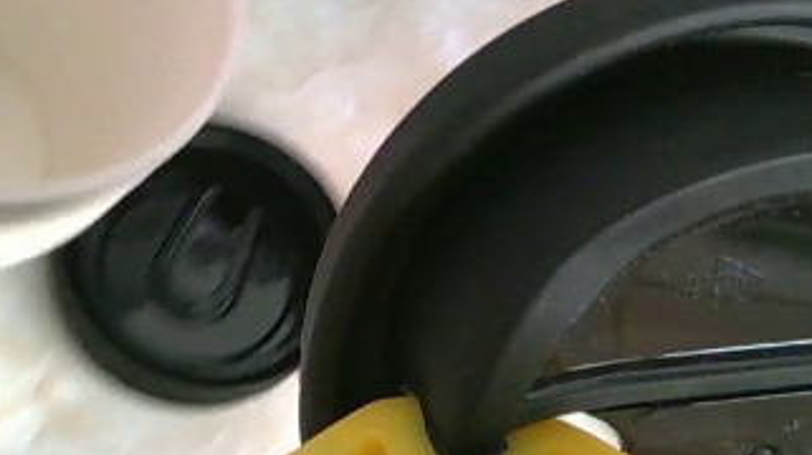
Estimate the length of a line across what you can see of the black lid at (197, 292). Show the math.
True span ≈ 8.6 cm
Edge pixels: (106, 370), (322, 187)
Span in pixels = √((322 − 106)² + (370 − 187)²) = 283 px
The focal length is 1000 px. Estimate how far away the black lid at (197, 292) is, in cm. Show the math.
Depth = focal length × true span ÷ span in pixels = 1000 × 8.6 ÷ 283 = 30.4 cm
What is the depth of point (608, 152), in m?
0.083
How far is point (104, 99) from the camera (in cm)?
22.9
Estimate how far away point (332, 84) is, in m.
0.391
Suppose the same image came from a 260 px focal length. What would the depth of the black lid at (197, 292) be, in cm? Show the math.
Depth = focal length × true span ÷ span in pixels = 260 × 8.6 ÷ 283 = 7.9 cm
